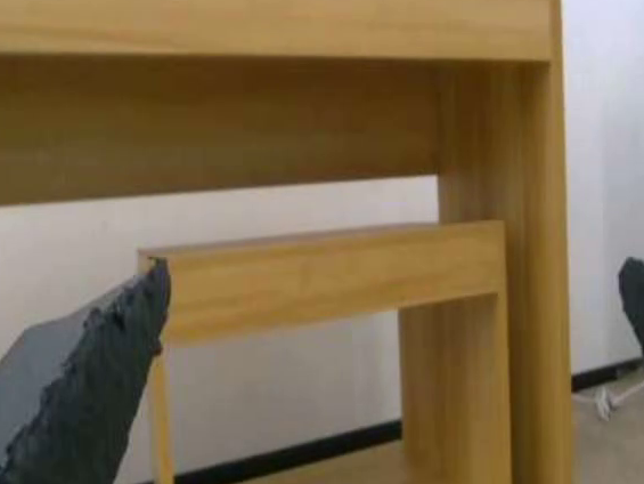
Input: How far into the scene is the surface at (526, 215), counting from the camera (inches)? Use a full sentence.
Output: Relative to the camera, the surface at (526, 215) sits at a depth of 32.7 inches.
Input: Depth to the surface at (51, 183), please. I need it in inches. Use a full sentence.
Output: From the viewpoint of this photo, the surface at (51, 183) is 37.7 inches away.
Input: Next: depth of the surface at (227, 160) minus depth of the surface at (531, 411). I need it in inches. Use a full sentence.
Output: The camera's distance to the surface at (227, 160) is greater than its distance to the surface at (531, 411) by 7.3 inches.
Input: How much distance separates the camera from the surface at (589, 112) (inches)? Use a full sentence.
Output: Looking through the camera, the surface at (589, 112) is about 62.5 inches away.
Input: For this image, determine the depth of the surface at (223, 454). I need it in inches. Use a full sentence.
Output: From where the picture was taken, the surface at (223, 454) is about 51.5 inches away.
